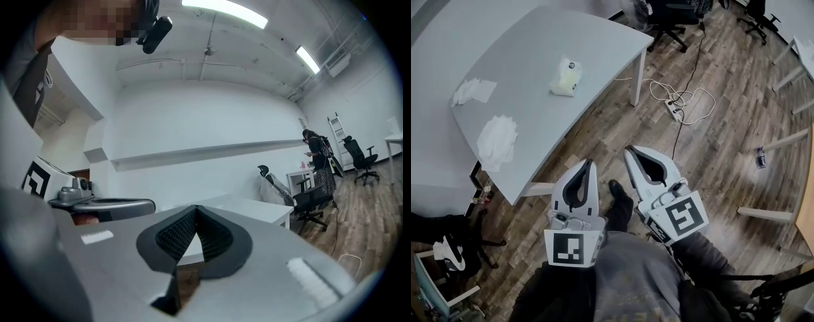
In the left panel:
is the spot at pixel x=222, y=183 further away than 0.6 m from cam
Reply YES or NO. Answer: YES
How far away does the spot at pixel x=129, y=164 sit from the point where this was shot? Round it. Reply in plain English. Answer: I'd estimate 1.2 m.
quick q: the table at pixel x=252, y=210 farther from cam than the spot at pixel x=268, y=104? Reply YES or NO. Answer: NO
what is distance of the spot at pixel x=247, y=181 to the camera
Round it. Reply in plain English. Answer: 1.4 m.
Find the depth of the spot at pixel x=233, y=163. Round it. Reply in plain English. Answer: Its depth is about 1.5 m.
